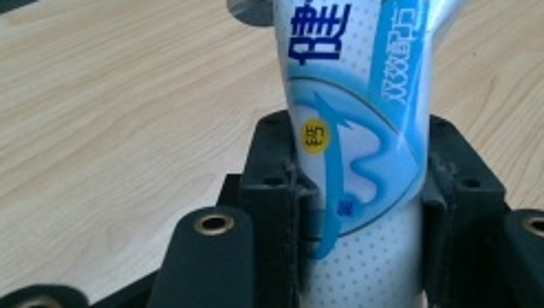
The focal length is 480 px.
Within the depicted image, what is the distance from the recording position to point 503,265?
0.069 metres

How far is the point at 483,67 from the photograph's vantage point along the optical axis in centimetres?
32.4

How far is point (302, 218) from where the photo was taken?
0.085 meters

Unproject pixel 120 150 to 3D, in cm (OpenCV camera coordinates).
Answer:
(-8.2, -0.2, 26.7)

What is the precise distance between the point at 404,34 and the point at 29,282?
214mm

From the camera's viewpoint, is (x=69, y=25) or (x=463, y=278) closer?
(x=463, y=278)

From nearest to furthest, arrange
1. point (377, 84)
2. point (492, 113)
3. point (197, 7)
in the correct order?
point (377, 84), point (492, 113), point (197, 7)

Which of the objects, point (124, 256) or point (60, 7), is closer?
point (124, 256)

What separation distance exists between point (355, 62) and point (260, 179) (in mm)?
25

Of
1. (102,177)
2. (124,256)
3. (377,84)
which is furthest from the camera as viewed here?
(102,177)

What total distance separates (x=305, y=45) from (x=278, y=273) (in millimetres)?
39

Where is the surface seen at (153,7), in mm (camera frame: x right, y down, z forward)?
(-81, -100, 327)

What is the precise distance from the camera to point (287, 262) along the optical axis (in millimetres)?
80

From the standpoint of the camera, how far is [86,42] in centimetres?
30.5

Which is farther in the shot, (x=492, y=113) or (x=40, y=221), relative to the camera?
(x=492, y=113)

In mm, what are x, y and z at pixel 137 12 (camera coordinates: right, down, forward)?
(-90, -96, 323)

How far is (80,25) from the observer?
313mm

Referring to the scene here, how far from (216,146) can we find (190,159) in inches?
0.65

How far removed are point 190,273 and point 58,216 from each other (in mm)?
205

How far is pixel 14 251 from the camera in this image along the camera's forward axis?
0.234m

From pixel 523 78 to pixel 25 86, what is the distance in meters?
0.322

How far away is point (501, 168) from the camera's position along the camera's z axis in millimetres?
280

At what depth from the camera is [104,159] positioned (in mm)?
263
